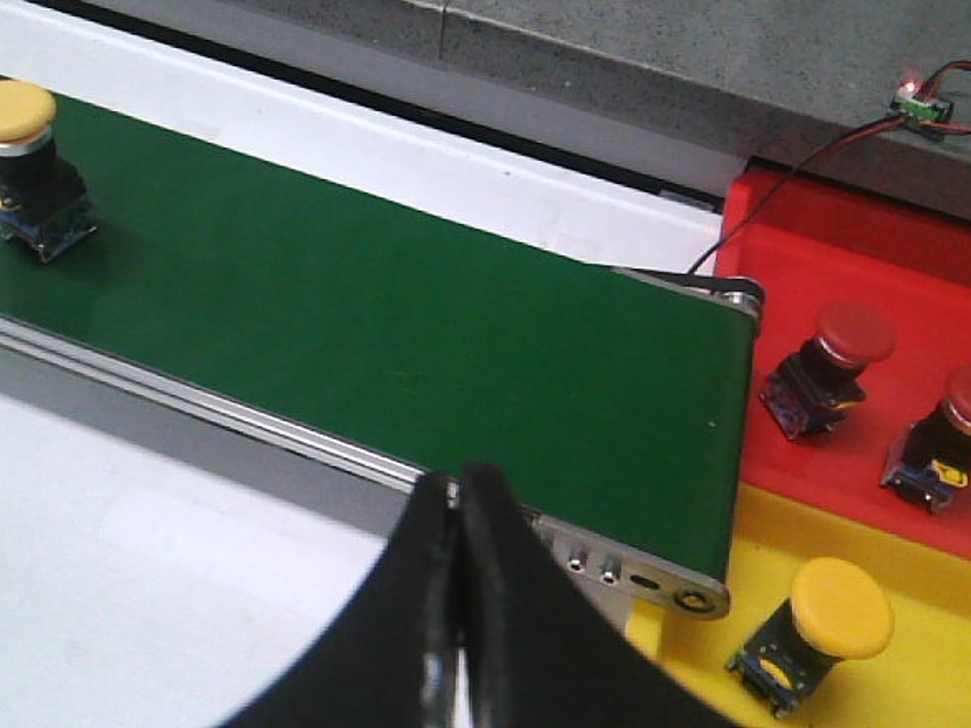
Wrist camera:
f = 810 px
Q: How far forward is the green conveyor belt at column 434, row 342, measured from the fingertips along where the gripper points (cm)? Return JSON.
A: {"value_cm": 25.3}
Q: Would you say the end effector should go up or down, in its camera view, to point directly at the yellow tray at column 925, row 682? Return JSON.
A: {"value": "down"}
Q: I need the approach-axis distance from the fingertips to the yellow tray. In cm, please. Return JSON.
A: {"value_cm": 18.8}
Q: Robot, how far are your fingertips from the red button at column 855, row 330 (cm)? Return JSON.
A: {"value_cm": 34.7}
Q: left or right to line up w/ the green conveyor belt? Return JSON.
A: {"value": "left"}
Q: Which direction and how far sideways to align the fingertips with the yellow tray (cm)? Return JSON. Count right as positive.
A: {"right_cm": 20.7}
